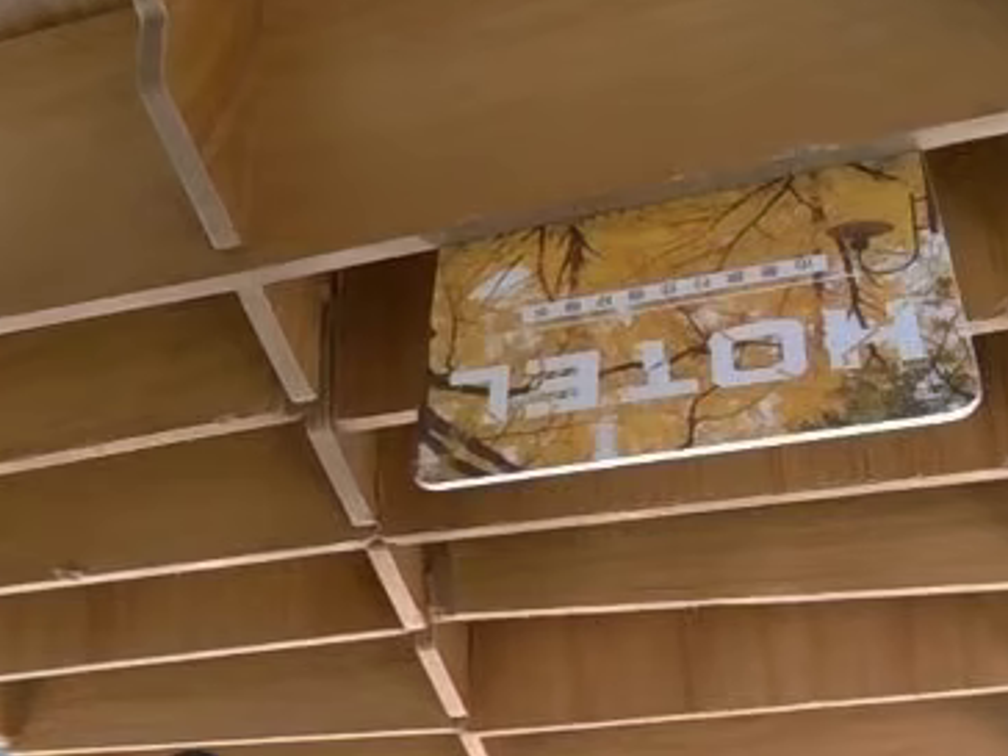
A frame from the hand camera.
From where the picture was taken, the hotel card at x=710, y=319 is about 0.12 m away.
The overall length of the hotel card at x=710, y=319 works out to 0.05 m.
